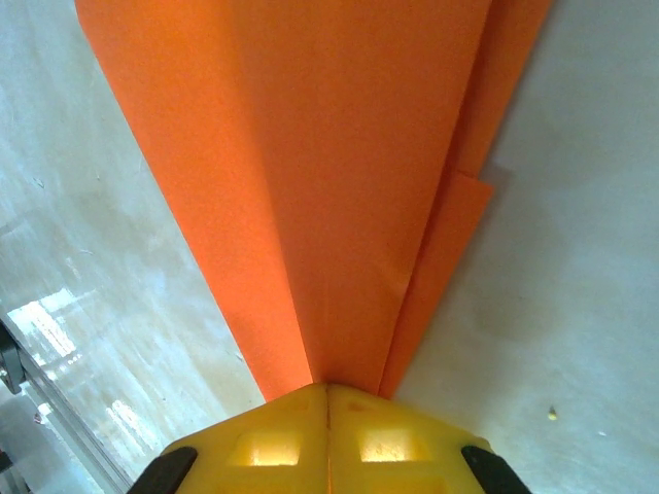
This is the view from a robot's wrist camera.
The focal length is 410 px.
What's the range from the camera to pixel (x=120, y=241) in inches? roughly 5.0 in
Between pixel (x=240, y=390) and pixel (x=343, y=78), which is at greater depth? pixel (x=240, y=390)
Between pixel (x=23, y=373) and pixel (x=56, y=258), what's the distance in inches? roughly 8.4 in
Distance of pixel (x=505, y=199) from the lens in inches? roughly 2.1 in
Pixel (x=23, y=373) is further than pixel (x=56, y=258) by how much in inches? roughly 5.7 in
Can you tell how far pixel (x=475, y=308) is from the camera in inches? roughly 2.5 in
